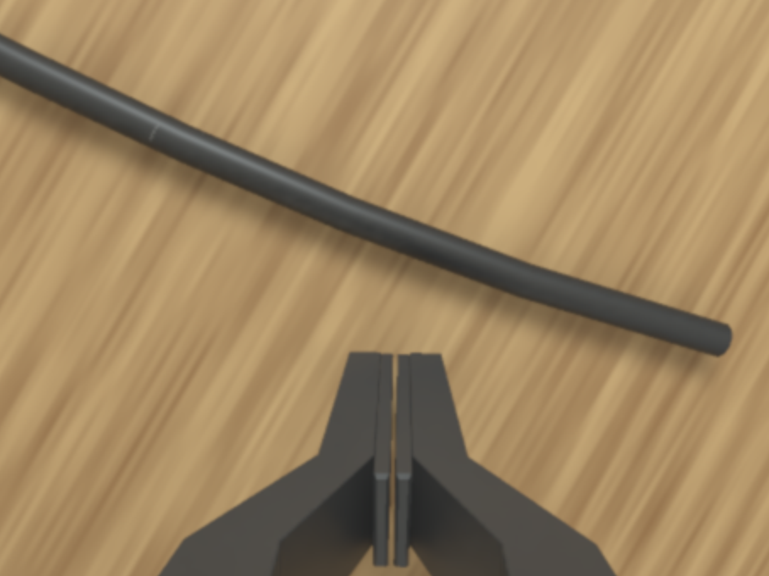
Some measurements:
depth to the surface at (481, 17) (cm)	11
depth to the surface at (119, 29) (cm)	10
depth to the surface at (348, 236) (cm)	11
